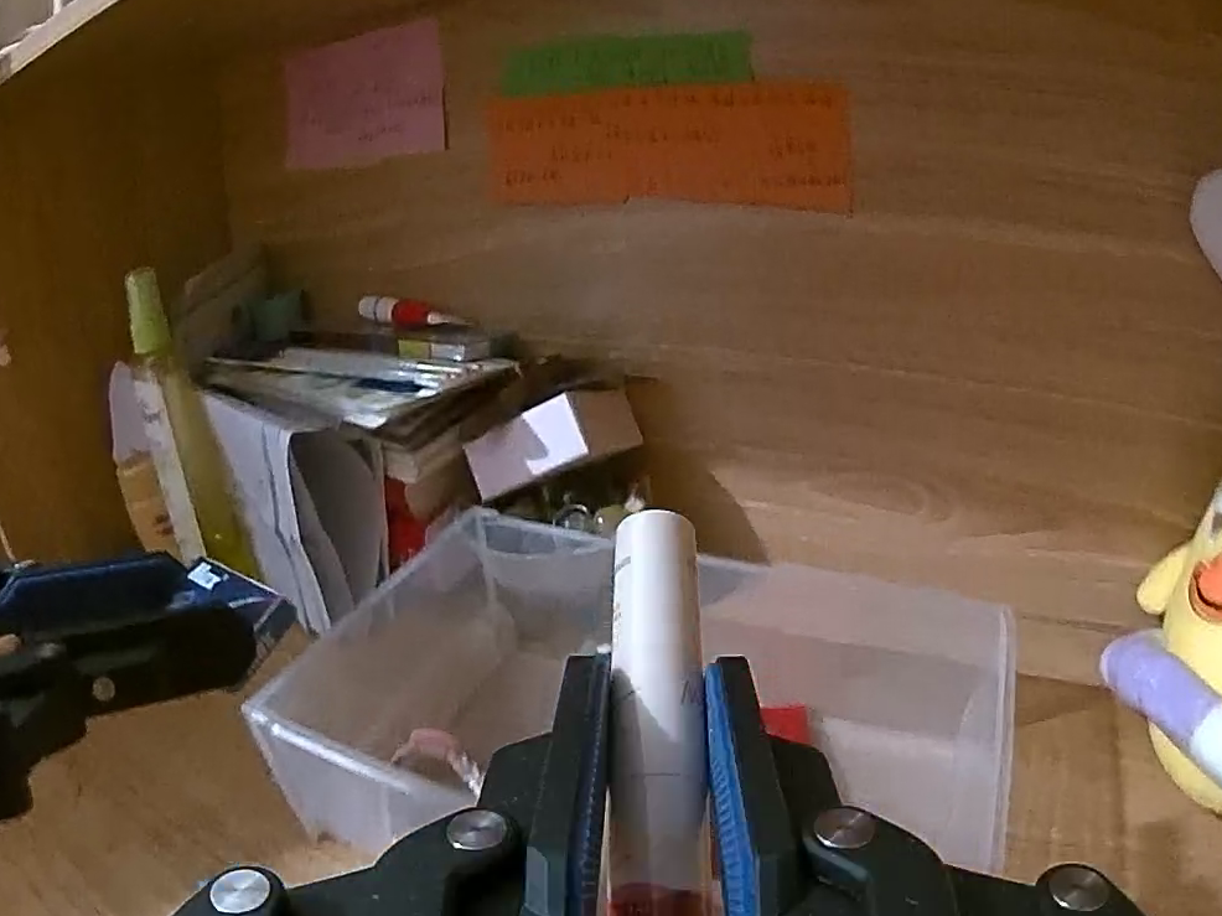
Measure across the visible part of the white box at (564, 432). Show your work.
Real span ≈ 9.4 cm
Edges: (470, 467), (629, 409)
Apparent span = √((629 - 470)² + (467 - 409)²) = 169 px
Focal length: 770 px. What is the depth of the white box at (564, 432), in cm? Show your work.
Distance = focal length · real span / apparent span = 770 · 9.4 / 169 = 42.8 cm
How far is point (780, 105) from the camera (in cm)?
33.6
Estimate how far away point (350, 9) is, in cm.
36.1
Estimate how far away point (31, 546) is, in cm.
40.5
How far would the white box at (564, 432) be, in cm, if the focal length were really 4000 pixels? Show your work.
Distance = focal length · real span / apparent span = 4000 · 9.4 / 169 = 222.5 cm
